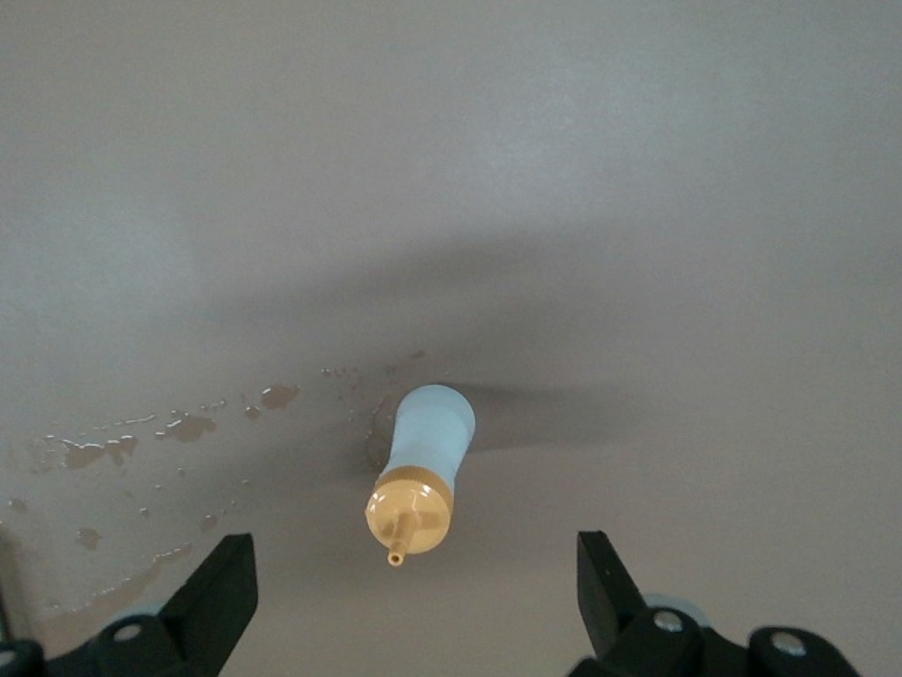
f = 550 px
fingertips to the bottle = 17.8 cm
